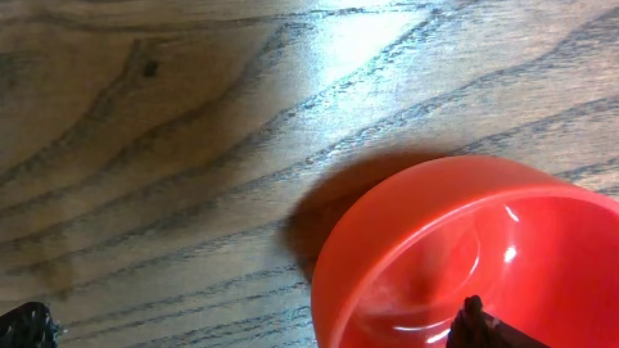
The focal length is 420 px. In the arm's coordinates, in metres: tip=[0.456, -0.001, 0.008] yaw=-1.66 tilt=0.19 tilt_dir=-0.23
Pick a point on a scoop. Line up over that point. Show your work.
Scoop: pixel (471, 225)
Going straight down, the gripper lands at: (253, 297)
Gap right in the image ≈ 0.051 m
Gap up in the image ≈ 0.022 m
Image right, in the arm's axes = (cos(yaw), sin(yaw)) = (cos(-1.66), sin(-1.66)) = (-0.089, -0.996)
Image up, in the arm's axes = (-sin(yaw), cos(yaw)) = (0.996, -0.089)
Move = gap right · image right + gap up · image up = 0.051 · (-0.089, -0.996) + 0.022 · (0.996, -0.089) = (0.017, -0.053) m
New position = tip + move = (0.456, -0.001) + (0.017, -0.053) = (0.473, -0.054) m
Distance to move = √(0.017² + (-0.053)²) = 0.056 m
Lined up to begin with (within 0.02 m)? 0.056 ≥ 0.02, so no
